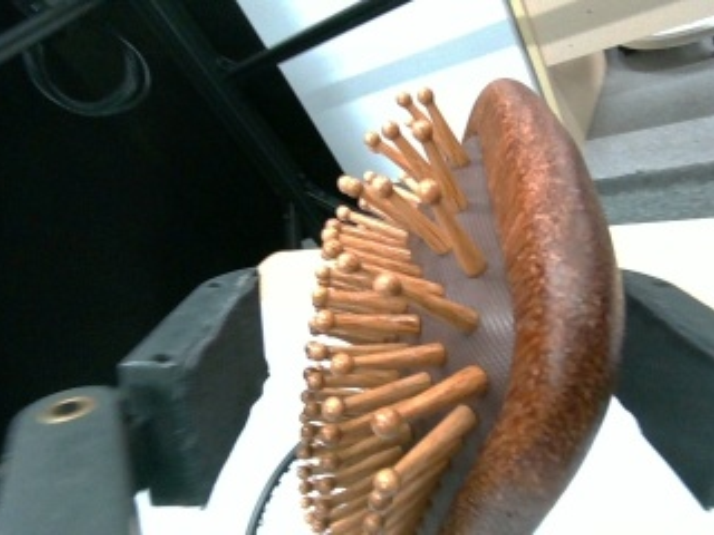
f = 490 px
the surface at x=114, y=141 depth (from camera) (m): 1.3
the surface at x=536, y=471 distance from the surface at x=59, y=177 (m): 1.4
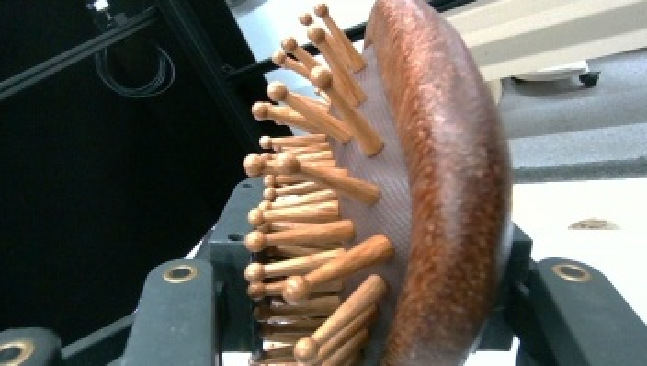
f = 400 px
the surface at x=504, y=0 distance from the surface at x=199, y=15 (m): 1.0
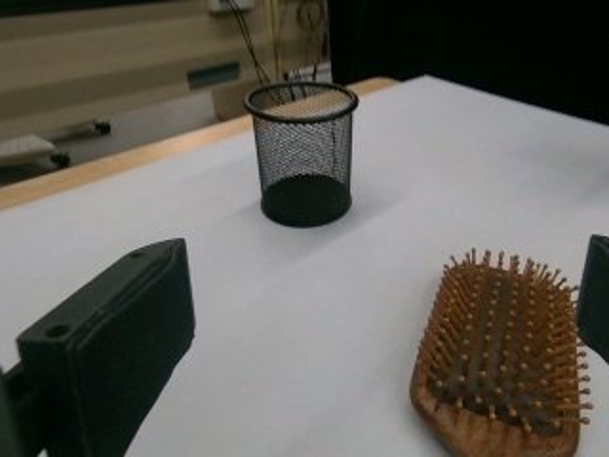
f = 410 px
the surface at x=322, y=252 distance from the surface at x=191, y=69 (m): 1.4
